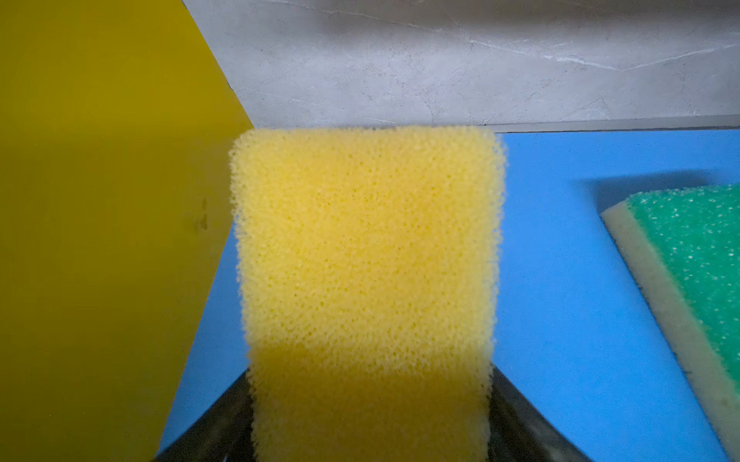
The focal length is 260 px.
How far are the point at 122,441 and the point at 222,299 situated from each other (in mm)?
56

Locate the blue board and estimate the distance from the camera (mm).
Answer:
(560, 279), 127 mm

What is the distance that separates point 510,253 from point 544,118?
341 millimetres

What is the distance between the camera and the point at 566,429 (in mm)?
101

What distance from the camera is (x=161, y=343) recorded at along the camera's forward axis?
10.9 centimetres

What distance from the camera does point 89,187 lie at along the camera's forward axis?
8.2cm

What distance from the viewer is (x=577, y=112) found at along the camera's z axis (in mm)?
368

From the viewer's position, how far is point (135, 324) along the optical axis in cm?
9.8

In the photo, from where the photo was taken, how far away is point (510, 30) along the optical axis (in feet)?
0.94

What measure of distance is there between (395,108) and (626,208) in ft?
0.98

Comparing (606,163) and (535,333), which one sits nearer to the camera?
(535,333)

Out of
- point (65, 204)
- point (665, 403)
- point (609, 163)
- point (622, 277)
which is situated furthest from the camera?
point (609, 163)

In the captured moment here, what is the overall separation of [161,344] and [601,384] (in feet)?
0.60

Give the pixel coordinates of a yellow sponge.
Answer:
(365, 239)

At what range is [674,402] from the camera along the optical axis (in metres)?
0.10

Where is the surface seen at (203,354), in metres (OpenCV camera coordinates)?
(-0.079, 0.060, 0.123)

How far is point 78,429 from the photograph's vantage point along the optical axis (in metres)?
0.08

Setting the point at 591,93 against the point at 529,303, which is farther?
the point at 591,93

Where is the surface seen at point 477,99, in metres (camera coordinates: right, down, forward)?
(0.149, -0.155, 0.357)
